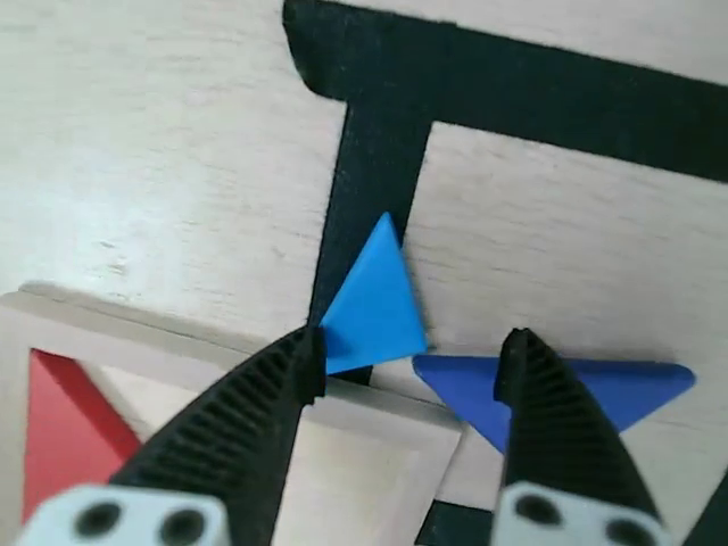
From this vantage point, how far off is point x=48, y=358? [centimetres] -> about 13.4 cm
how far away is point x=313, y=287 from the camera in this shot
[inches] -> about 5.0 in
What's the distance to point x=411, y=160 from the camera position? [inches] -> about 4.5 in
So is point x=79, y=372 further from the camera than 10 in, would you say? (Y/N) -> N
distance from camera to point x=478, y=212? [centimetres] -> about 11.7 cm
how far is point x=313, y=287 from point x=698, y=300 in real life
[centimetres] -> about 9.2 cm
